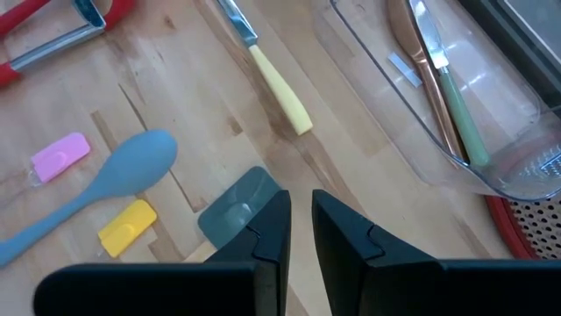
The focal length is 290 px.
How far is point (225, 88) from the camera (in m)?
0.306
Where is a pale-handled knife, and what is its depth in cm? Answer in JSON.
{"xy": [293, 106], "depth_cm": 28.6}
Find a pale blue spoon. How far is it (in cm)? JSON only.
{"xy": [138, 162], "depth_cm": 29.3}
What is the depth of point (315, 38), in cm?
30.9
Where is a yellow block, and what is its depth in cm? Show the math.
Location: (117, 235)
Endpoints: (104, 247), (149, 206)
Span in pixels = sqrt((149 - 104)^2 + (247 - 206)^2) = 61 px
Real span ≈ 5.9 cm
Depth = focal length * real span / span in pixels = 290 * 5.9 / 61 = 28.0 cm
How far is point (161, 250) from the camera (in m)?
0.284
